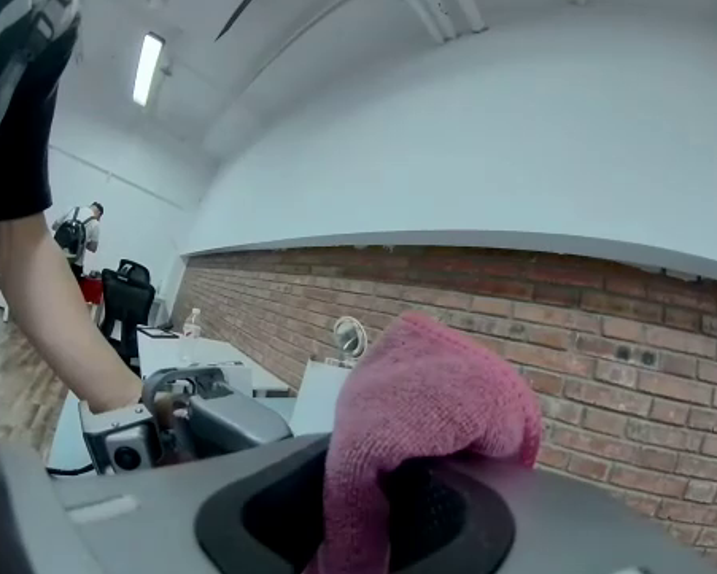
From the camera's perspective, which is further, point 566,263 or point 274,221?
point 274,221

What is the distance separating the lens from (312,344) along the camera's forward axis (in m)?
1.018

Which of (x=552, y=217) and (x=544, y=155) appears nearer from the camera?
(x=552, y=217)

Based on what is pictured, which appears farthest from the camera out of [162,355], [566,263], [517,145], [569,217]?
[162,355]

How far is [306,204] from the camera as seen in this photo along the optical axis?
119.1cm

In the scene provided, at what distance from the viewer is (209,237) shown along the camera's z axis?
2252 millimetres

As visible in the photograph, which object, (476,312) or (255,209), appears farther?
(255,209)

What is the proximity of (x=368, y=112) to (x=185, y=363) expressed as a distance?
150.3cm

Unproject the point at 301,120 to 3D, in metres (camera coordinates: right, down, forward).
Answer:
(-0.475, -1.407, 1.808)

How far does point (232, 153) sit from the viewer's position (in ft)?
10.460

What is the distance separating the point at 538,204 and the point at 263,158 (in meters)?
2.214

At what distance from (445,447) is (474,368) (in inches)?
1.21

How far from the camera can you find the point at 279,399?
0.794 meters

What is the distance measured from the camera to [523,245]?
57.7 cm

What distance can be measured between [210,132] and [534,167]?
4.219 metres

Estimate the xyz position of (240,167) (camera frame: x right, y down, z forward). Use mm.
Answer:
(-1296, -1348, 2423)

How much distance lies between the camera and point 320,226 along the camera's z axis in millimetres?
1040

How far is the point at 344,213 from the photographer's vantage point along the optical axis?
38.22 inches

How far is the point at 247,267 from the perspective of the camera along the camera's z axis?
1.725 m

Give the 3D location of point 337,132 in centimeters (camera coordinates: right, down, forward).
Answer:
(-12.0, -89.9, 129.2)

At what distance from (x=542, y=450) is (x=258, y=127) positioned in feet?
12.600

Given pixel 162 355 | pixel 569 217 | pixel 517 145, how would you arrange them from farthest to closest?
pixel 162 355, pixel 517 145, pixel 569 217

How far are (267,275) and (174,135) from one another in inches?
153.12
